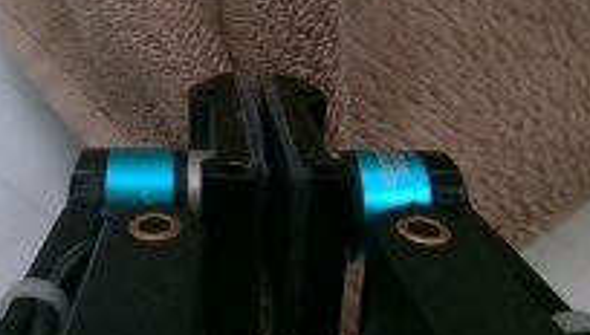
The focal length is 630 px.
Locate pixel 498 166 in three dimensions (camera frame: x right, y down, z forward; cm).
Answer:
(3.6, -0.1, 12.2)

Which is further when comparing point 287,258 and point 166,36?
point 166,36

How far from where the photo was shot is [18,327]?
0.197 ft

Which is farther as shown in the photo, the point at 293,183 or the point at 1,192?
the point at 1,192

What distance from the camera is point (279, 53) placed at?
10.8 cm

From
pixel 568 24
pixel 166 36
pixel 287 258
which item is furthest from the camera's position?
pixel 568 24

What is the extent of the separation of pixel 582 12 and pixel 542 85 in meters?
0.018

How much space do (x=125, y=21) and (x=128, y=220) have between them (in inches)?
1.93

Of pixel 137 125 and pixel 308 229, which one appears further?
pixel 137 125

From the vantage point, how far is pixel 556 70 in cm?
12.8

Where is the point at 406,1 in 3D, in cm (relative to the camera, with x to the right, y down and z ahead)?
(2.3, -3.6, 13.6)

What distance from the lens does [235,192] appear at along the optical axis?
0.260 feet

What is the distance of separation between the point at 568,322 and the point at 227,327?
0.127 feet

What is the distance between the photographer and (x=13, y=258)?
0.128 meters

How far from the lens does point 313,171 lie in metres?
0.080

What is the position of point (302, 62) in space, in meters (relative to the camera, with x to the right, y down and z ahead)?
(0.001, -0.018, 0.110)

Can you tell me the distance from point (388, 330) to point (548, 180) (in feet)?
0.202

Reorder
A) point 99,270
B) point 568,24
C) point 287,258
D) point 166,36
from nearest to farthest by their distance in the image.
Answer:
point 99,270, point 287,258, point 166,36, point 568,24

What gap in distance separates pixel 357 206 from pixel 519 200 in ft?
0.166

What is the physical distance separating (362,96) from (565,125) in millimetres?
37

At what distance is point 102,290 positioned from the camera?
0.199 feet

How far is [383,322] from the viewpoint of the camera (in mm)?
75

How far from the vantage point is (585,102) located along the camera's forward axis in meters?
0.127
